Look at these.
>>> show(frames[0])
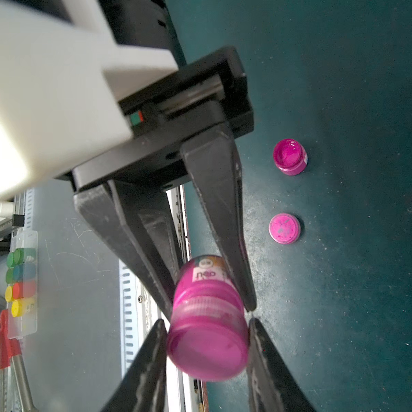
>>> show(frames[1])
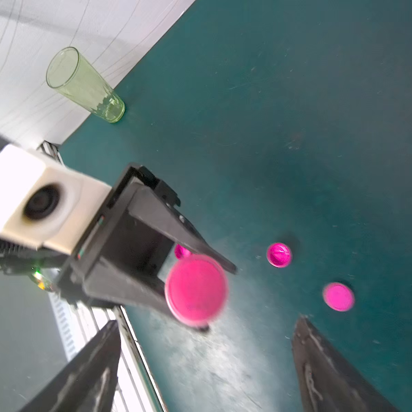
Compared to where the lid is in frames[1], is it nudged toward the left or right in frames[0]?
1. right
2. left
1

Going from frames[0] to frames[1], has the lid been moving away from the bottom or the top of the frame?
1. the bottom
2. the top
2

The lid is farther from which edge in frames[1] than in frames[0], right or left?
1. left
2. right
2

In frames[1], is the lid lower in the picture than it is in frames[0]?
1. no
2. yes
2

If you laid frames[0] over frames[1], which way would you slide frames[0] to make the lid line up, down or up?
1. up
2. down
2

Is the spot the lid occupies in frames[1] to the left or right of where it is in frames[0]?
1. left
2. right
1

